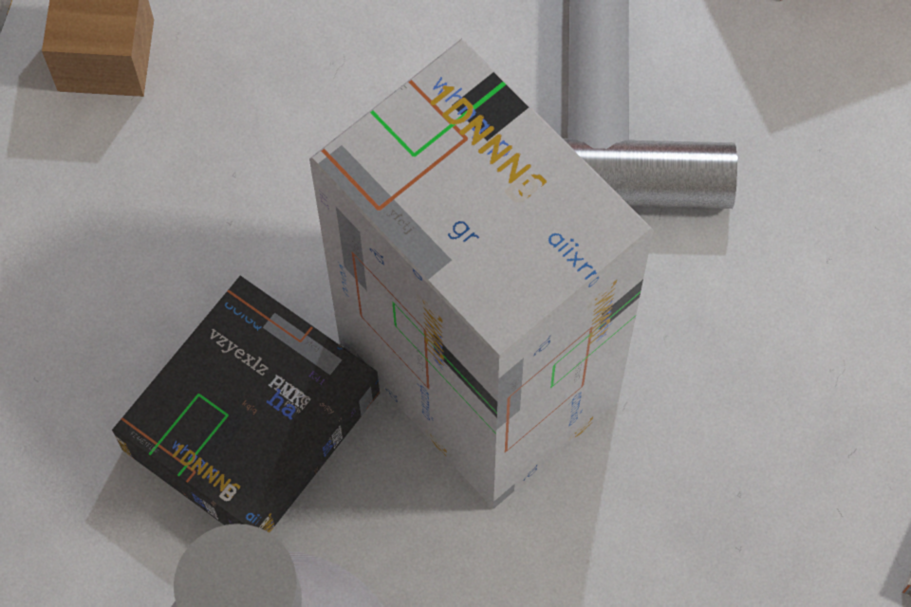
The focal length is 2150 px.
Work out how far the box near (479, 269) is from the camera's viewpoint. A rough figure will do.
Answer: 0.69 metres
does the hammer near (608, 122) exceed 2 metres in distance from the camera
Answer yes or no.
Answer: No
Please report the distance between the lens and the cube near (99, 45). A rough figure will do.
Answer: 0.87 metres
What's the distance to pixel (591, 315) from the camera position? A rough figure will do.
Answer: 0.72 metres
